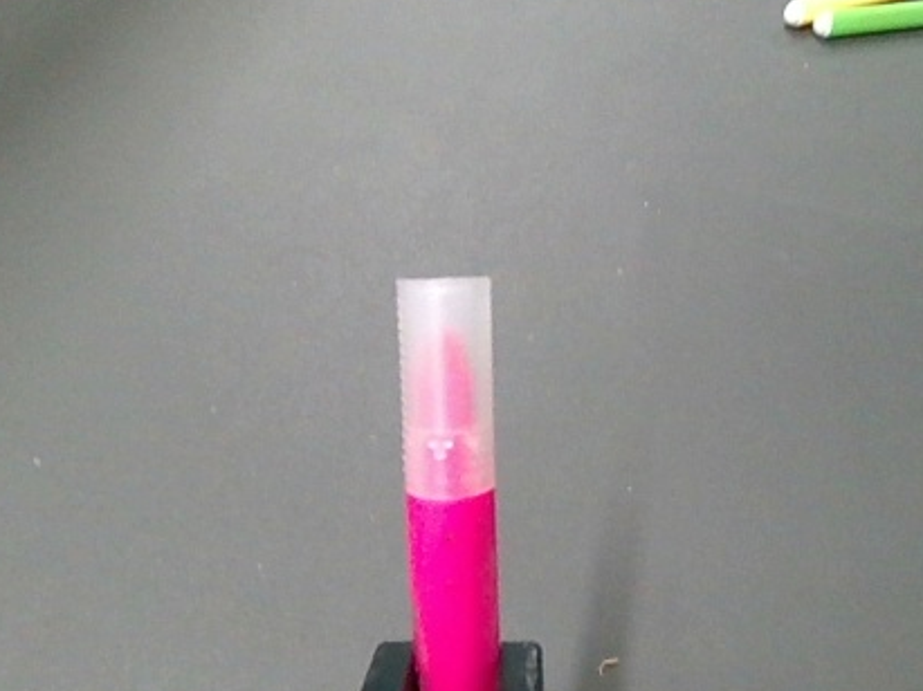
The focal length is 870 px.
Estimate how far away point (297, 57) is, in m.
0.493
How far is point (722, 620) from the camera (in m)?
0.311
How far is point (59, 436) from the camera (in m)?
0.336
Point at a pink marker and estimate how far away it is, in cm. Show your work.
Location: (448, 602)
Edge pixels: (414, 608), (499, 605)
Size in the image = √((499 − 414)² + (608 − 605)²) = 85 px
Real size ≈ 1.4 cm
Distance from the camera = focal length × real size / size in the image = 870 × 1.4 / 85 = 14.3 cm
